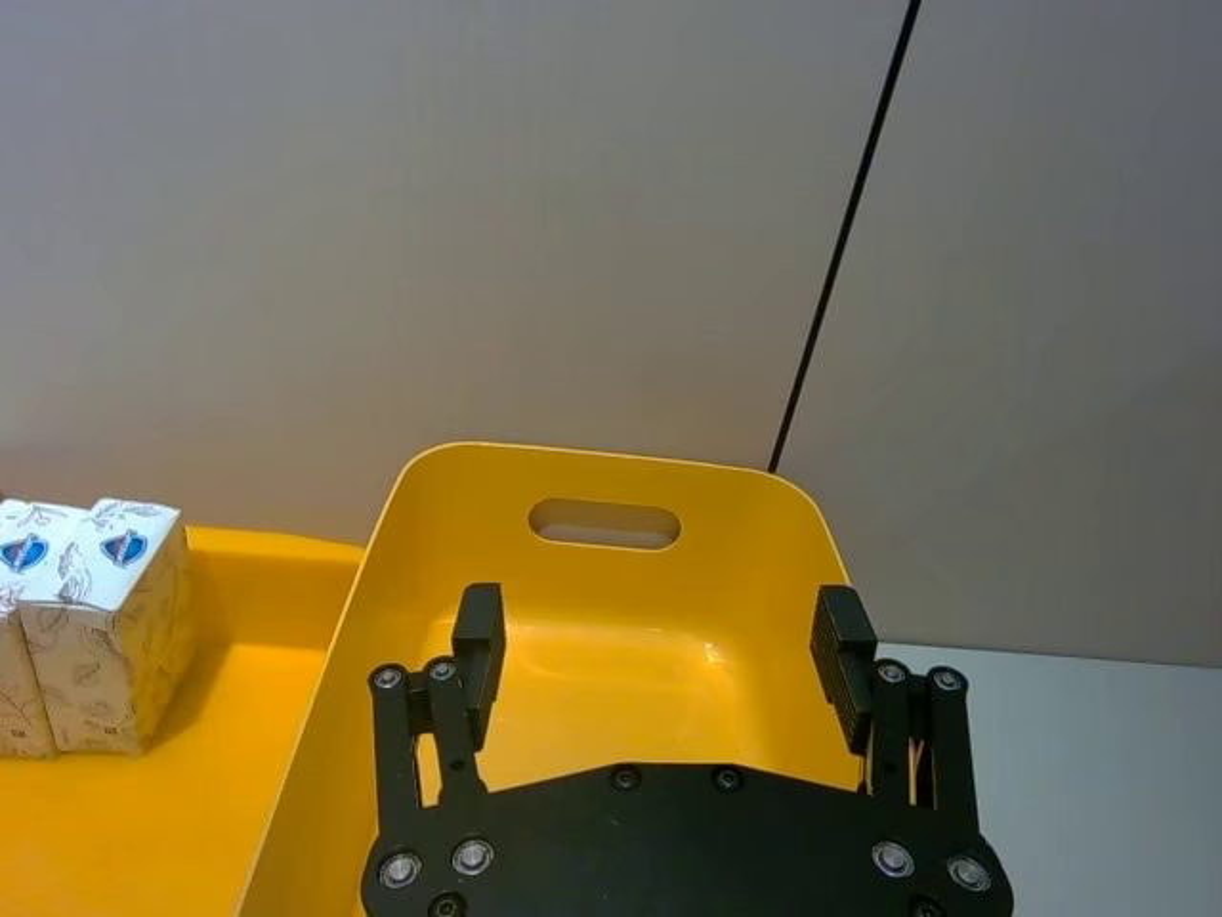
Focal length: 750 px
Estimate the real-world distance between the small beige carton @ x=111, y=640 and the small yellow tray @ x=107, y=835.
=> 0.090 meters
What's the end-to-end length of the small beige carton @ x=111, y=640?
=> 0.109 meters
The small beige carton @ x=111, y=640 or the yellow plastic bin @ x=646, y=654: which one is nearer the camera?
=> the small beige carton
